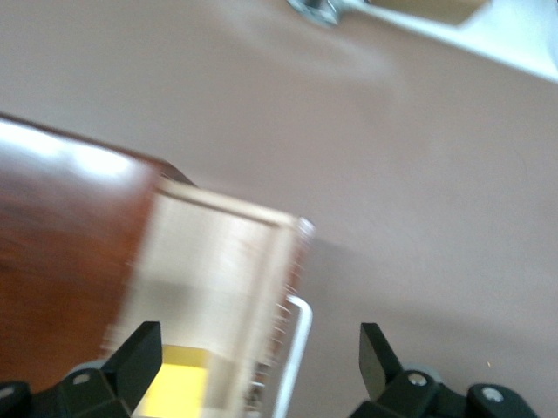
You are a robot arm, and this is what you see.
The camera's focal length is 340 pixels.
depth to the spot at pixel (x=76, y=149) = 27.1 centimetres
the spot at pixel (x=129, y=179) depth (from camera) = 27.5 centimetres
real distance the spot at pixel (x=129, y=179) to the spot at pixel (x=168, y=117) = 24.3 centimetres
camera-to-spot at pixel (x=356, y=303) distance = 51.0 centimetres
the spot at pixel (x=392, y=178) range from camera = 52.5 centimetres
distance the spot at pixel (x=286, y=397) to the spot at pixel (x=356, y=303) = 17.1 centimetres
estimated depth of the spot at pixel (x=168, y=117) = 48.8 centimetres
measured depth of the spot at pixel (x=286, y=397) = 49.2 centimetres
